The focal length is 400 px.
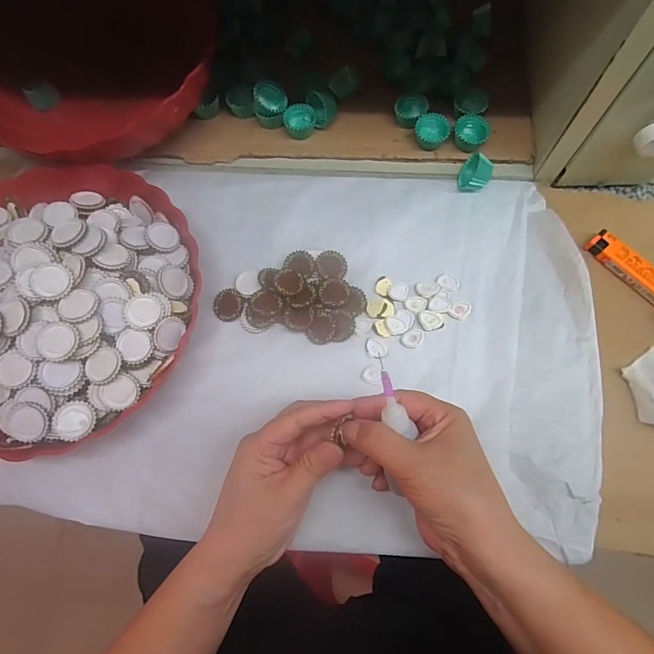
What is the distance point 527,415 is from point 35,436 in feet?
1.19

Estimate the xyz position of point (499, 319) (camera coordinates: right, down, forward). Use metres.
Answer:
(0.145, -0.006, 0.332)

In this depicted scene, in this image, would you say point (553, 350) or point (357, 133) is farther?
point (357, 133)

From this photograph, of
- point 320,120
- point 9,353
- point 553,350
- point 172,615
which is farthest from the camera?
point 320,120

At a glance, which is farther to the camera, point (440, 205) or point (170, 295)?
point (440, 205)

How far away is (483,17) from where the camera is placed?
0.40 m

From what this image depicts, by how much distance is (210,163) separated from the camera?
393mm

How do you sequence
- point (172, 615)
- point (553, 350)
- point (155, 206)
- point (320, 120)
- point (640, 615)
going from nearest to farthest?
point (172, 615)
point (553, 350)
point (155, 206)
point (320, 120)
point (640, 615)

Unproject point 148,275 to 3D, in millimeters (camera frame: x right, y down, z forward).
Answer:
(-142, -41, 316)

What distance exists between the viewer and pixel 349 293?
13.58 inches

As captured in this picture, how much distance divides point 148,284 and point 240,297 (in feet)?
0.24

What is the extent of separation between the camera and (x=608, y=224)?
366mm

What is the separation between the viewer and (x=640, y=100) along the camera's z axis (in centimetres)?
29.4

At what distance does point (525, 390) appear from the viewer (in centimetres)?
30.9

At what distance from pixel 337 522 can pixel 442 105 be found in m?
0.39

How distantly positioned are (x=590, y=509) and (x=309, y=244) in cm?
30.2

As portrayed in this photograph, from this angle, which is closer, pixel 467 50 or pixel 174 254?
pixel 174 254

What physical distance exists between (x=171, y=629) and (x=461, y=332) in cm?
29.3

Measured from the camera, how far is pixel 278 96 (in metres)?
0.38

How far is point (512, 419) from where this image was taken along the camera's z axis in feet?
0.99

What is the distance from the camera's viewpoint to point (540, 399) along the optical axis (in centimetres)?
30.5

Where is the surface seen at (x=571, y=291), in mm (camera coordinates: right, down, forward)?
(202, -30, 327)

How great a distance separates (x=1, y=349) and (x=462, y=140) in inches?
16.69
